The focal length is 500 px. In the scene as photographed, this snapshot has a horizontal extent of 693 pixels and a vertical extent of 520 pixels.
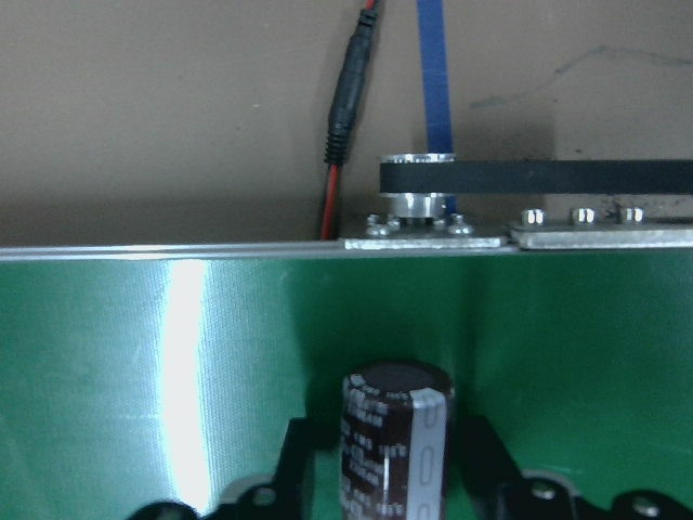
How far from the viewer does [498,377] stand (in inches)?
6.05

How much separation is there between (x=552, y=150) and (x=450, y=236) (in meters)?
0.086

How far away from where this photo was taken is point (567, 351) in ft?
0.494

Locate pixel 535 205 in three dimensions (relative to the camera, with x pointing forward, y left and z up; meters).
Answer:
(0.201, -0.073, 0.021)

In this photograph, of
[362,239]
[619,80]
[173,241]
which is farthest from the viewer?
[173,241]

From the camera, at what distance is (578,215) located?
14.9 cm

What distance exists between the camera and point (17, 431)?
0.557 feet

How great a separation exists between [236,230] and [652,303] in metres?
0.161

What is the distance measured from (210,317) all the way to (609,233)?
0.121 meters

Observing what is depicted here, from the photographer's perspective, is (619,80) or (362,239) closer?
(362,239)

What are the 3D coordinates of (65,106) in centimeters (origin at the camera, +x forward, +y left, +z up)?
(21.9, 12.6, 6.6)

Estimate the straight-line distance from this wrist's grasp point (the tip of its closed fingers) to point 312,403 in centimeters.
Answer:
2.7

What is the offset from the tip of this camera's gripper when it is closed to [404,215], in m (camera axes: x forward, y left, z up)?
(0.007, -0.006, 0.074)

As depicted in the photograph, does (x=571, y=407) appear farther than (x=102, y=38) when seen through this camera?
No

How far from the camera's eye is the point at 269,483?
115 millimetres

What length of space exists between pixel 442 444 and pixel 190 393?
8.2 centimetres

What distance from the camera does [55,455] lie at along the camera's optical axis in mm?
170

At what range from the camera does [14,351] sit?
0.541 ft

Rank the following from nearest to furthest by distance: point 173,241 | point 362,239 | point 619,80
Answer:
1. point 362,239
2. point 619,80
3. point 173,241

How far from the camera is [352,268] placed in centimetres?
15.0

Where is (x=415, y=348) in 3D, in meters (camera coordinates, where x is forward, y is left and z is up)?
(0.154, -0.019, -0.028)

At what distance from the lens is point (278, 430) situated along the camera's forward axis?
0.533ft

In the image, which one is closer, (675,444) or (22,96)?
(675,444)

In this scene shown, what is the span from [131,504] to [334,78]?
0.177 metres

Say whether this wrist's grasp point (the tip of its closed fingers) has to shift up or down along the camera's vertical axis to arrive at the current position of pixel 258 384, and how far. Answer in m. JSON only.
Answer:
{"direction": "up", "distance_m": 0.019}

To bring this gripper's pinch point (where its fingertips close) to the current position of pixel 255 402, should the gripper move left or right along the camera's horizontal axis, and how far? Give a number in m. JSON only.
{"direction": "left", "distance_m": 0.042}

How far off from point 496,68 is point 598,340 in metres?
0.116
